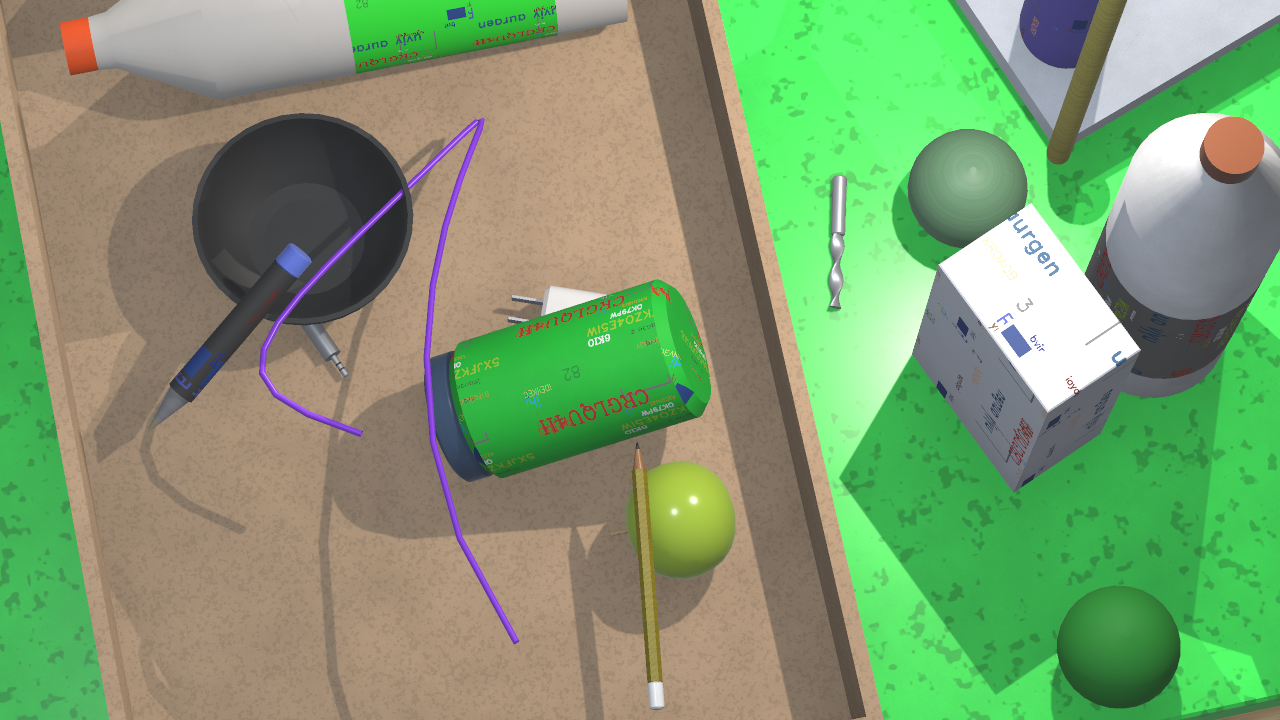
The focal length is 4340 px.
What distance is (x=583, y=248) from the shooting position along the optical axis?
243.9 cm

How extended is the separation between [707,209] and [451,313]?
0.156 metres

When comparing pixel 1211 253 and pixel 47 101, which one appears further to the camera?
pixel 47 101

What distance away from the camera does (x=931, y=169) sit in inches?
94.41

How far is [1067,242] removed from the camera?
2.449 meters

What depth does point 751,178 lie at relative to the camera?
2.377 m

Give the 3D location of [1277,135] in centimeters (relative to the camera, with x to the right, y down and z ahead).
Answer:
(36.3, -12.8, 247.0)

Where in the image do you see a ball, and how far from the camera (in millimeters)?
(1118, 647), 2319 millimeters

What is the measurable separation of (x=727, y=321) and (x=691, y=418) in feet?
0.352

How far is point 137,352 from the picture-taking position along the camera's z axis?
241.7 cm

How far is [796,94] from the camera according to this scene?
247.0cm

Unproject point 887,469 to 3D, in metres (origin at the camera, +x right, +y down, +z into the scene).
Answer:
(0.137, 0.061, 2.411)

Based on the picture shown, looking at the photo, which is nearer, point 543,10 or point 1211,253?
point 1211,253

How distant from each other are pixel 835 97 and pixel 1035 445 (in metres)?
0.270

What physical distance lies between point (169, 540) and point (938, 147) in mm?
477

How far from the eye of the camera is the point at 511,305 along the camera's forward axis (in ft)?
7.969

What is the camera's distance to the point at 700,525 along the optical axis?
2.335 metres
